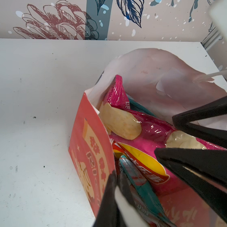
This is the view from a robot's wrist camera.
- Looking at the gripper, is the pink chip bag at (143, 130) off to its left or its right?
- right
